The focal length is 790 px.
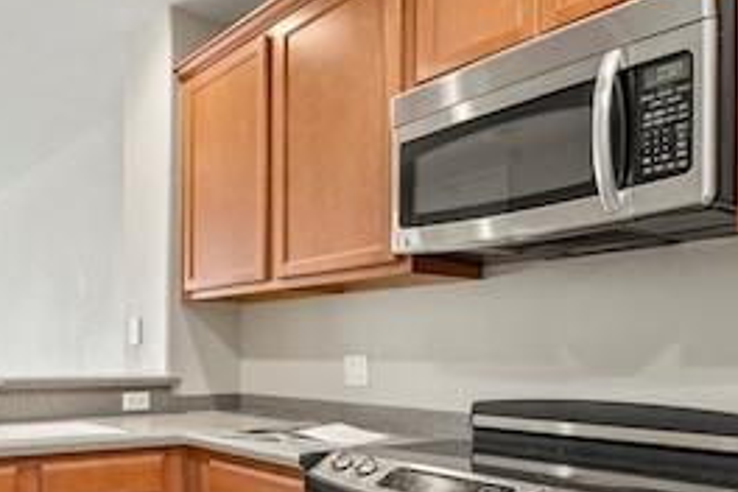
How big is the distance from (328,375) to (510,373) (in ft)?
2.49

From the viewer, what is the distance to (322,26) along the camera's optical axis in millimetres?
2497

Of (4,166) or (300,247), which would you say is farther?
(4,166)

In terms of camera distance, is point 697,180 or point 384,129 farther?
point 384,129

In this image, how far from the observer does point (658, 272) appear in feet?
6.67

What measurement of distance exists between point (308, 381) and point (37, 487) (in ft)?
3.67

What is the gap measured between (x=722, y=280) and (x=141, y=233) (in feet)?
7.07

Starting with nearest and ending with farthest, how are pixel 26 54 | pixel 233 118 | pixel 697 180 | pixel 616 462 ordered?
1. pixel 697 180
2. pixel 616 462
3. pixel 233 118
4. pixel 26 54

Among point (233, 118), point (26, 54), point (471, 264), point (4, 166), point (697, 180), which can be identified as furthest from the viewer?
point (4, 166)

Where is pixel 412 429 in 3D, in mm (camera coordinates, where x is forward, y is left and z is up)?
(2495, -121, -578)

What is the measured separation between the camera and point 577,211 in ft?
5.78

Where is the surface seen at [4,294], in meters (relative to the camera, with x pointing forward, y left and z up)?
(5.99, 2.97, -0.39)

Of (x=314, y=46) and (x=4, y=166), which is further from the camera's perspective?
(x=4, y=166)

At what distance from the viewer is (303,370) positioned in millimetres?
2926

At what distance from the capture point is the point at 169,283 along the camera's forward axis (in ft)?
9.94

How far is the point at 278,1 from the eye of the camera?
2624mm

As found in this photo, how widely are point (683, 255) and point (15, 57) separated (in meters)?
2.90

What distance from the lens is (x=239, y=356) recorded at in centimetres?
321

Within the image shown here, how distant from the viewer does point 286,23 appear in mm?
2623

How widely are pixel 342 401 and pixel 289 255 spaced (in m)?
0.58

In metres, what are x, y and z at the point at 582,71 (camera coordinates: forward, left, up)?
(1.77, -0.41, 0.34)

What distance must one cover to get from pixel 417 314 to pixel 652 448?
845mm

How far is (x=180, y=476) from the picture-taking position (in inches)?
93.4
